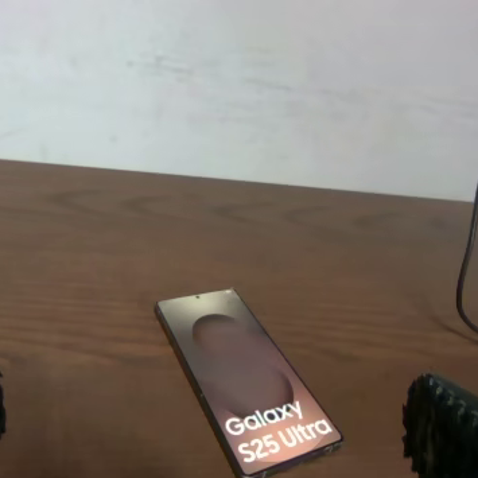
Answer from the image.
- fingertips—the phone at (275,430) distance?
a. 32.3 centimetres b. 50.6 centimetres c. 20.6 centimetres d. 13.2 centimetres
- c
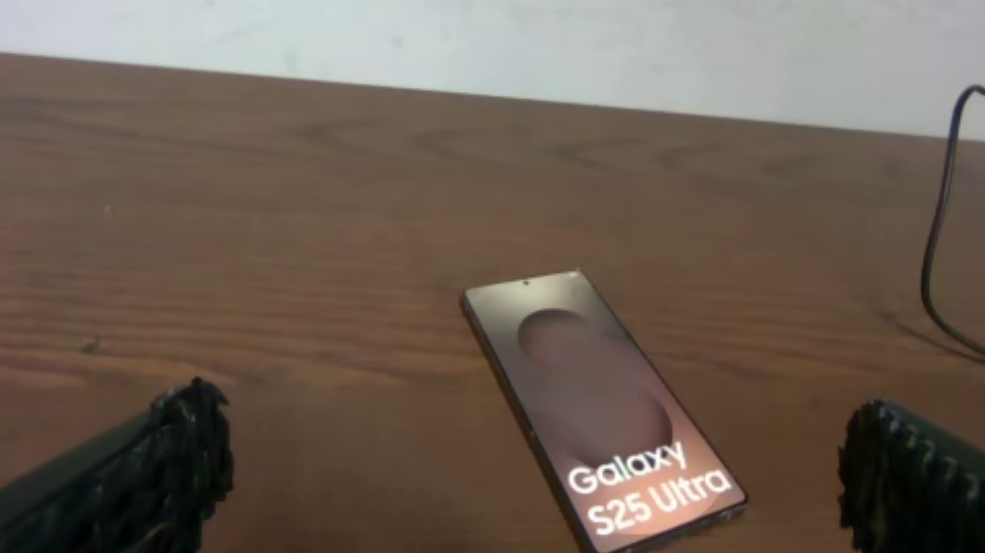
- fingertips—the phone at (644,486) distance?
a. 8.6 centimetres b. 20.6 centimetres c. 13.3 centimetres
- b
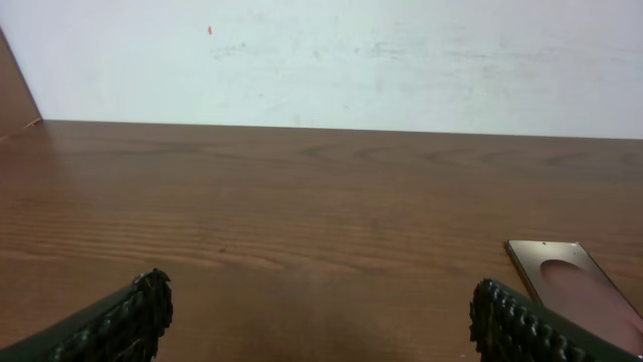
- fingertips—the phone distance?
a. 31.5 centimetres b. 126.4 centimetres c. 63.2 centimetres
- a
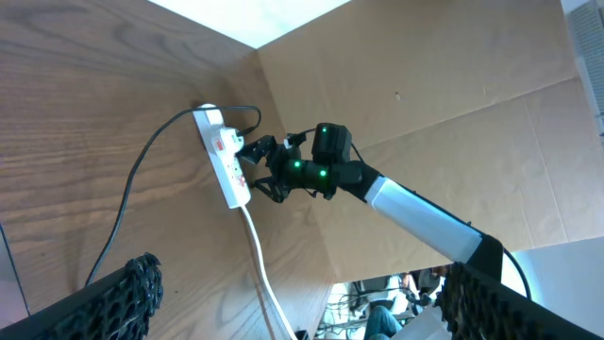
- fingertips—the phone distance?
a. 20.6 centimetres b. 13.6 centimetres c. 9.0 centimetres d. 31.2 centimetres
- d
